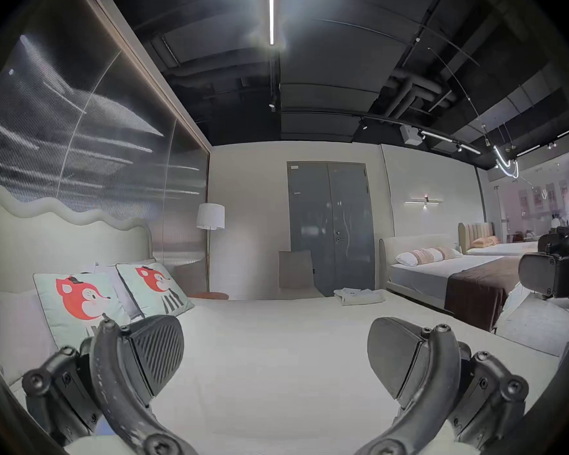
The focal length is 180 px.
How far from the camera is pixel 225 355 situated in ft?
1.798

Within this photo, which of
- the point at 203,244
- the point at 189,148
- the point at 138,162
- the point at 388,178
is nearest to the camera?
the point at 138,162

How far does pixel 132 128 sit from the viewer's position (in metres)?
1.093

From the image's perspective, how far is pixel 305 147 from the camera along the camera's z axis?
309.5 centimetres

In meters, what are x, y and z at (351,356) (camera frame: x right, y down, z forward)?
(0.239, 0.449, 0.515)

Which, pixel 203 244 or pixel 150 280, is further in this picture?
pixel 203 244

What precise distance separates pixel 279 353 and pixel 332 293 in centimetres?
250.3

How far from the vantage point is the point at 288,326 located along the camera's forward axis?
0.824 meters

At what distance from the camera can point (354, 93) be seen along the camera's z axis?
6.221ft

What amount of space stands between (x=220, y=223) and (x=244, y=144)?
168.5cm

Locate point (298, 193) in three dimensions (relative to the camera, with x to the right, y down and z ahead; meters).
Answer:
(0.231, -0.567, 3.002)

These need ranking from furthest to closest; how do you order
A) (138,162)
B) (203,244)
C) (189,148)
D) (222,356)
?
1. (203,244)
2. (189,148)
3. (138,162)
4. (222,356)

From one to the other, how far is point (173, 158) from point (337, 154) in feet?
8.771

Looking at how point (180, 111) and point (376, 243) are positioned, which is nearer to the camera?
point (180, 111)

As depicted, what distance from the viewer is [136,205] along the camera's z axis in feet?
4.086

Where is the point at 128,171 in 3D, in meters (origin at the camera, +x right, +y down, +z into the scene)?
(-1.285, -0.480, 1.116)

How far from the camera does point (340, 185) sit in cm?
304.8

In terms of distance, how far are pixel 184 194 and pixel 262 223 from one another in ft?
4.159

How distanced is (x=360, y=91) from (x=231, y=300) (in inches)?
108.47

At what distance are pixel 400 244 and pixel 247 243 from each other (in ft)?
8.409

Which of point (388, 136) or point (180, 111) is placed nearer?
point (180, 111)

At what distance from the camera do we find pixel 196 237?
2.475m

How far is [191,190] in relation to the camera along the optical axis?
2393mm
